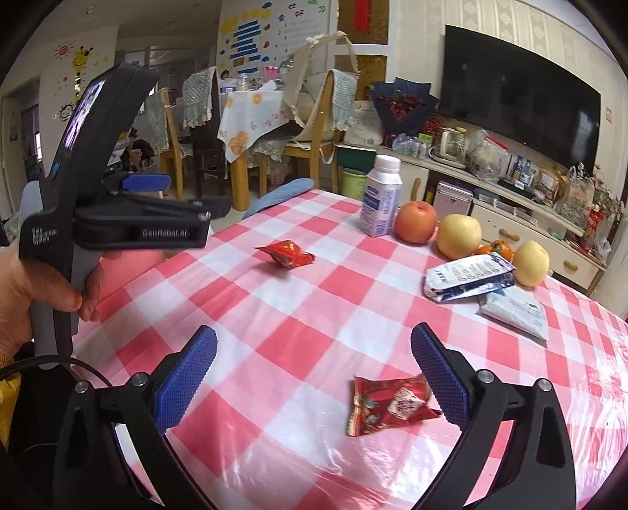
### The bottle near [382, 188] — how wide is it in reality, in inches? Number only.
2

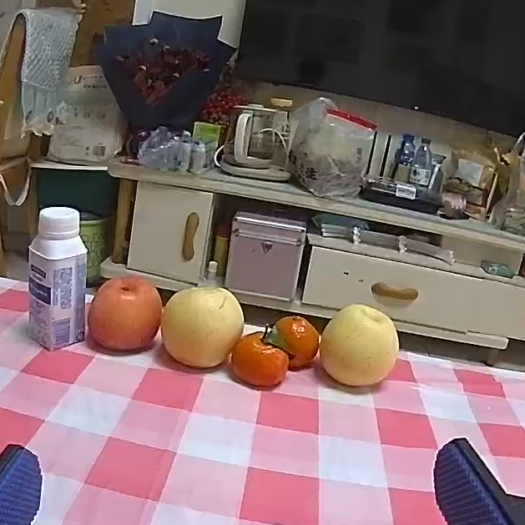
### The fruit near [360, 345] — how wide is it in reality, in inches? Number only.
3

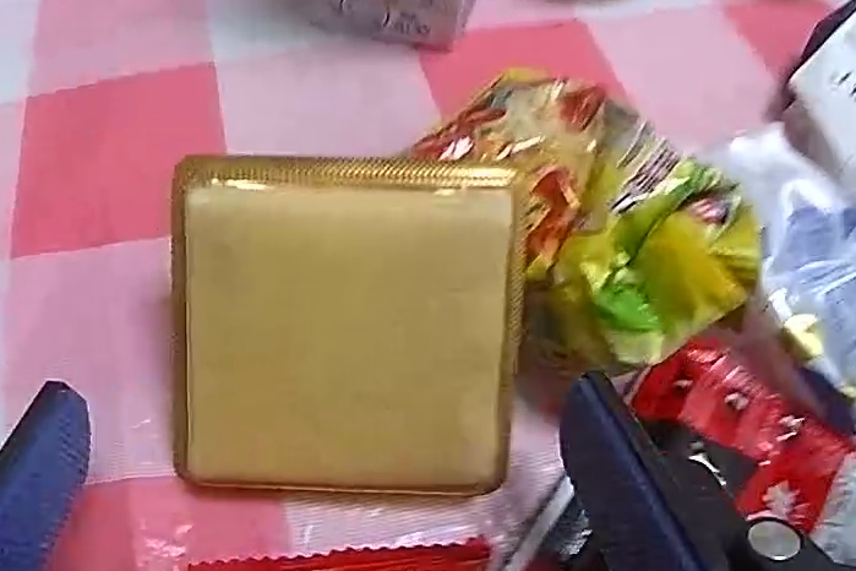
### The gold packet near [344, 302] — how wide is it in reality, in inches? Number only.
2

